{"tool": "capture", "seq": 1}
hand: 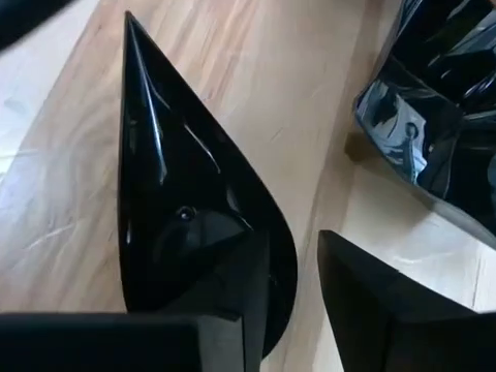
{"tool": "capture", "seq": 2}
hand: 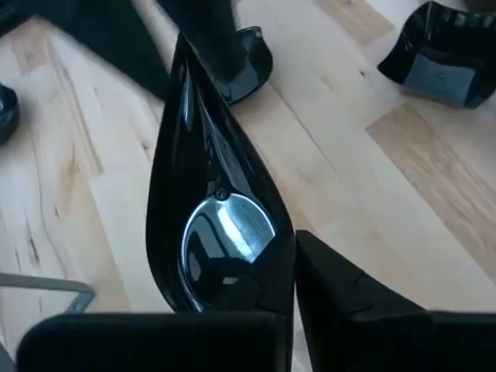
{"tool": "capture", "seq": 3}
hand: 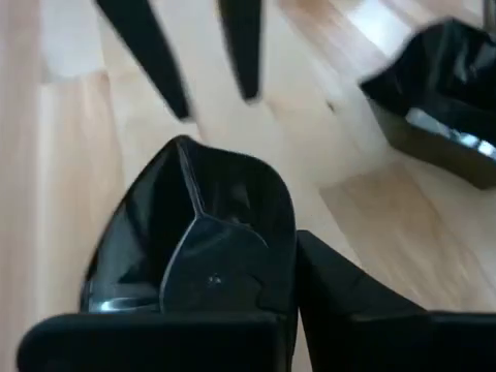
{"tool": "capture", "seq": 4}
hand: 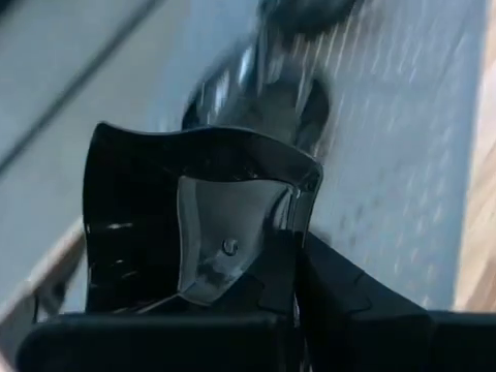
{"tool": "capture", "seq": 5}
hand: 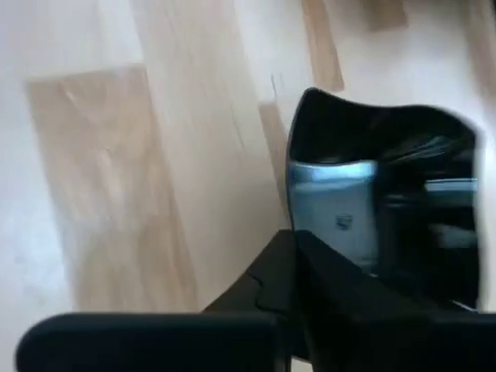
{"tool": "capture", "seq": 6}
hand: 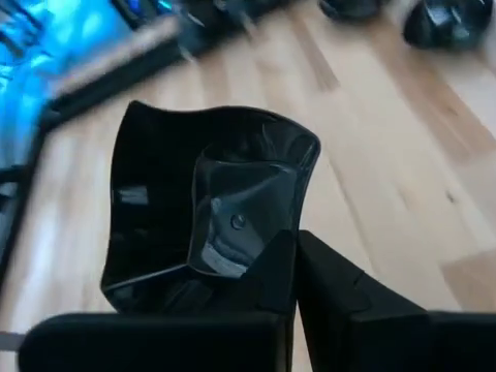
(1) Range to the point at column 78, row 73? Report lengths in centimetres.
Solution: 70 centimeters
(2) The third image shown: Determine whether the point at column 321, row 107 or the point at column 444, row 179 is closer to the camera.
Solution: the point at column 444, row 179
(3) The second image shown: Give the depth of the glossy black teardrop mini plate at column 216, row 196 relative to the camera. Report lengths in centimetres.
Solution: 12 centimeters
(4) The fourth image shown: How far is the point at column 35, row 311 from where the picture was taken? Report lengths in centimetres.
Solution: 35 centimeters
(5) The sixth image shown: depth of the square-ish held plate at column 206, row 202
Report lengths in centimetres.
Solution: 14 centimeters
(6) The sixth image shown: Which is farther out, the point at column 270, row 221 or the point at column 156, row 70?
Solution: the point at column 156, row 70
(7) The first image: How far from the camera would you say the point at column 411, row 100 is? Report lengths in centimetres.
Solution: 14 centimeters
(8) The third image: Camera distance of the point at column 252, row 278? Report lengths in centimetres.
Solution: 7 centimeters
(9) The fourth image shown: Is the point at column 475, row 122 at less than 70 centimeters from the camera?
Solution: yes
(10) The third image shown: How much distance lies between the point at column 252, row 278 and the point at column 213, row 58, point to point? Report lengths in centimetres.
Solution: 20 centimeters
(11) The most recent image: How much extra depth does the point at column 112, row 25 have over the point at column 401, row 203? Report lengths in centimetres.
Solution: 277 centimeters
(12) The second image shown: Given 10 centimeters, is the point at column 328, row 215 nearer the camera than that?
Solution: no
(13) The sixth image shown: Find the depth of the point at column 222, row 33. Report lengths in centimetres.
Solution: 53 centimeters
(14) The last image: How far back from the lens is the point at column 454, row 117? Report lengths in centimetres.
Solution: 30 centimeters
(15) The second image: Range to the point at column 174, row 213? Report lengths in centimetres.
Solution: 12 centimeters
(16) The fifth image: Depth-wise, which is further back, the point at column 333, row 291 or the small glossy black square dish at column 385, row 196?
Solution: the small glossy black square dish at column 385, row 196
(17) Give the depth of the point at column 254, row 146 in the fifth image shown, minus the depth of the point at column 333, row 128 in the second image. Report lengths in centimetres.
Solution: -16 centimeters
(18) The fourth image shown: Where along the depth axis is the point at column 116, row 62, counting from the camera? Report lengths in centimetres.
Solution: 165 centimeters
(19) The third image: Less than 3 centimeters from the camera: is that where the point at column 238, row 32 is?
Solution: no
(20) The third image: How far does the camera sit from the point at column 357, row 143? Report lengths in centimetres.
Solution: 18 centimeters
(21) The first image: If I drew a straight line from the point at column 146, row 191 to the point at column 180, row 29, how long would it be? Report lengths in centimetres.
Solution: 6 centimeters
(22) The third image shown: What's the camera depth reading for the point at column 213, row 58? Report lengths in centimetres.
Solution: 23 centimeters
